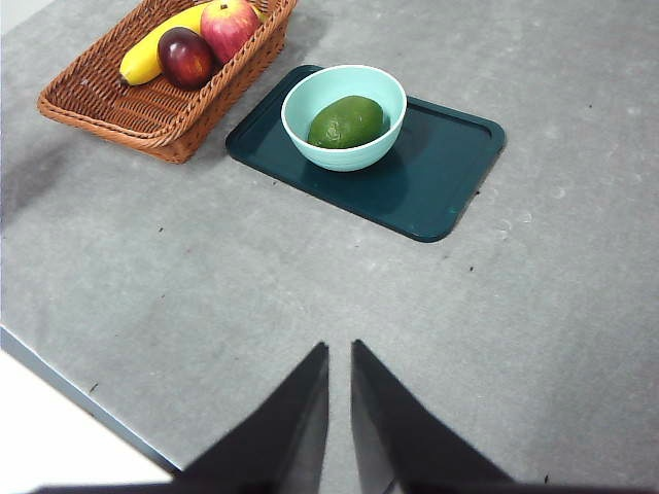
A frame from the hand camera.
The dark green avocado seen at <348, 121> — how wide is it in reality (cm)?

Maybe 7.0 cm.

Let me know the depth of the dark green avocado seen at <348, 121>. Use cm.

Roughly 44.2 cm.

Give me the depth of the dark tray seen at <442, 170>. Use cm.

It's 46.1 cm away.

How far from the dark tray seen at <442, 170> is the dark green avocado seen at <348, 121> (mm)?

105 mm or so.

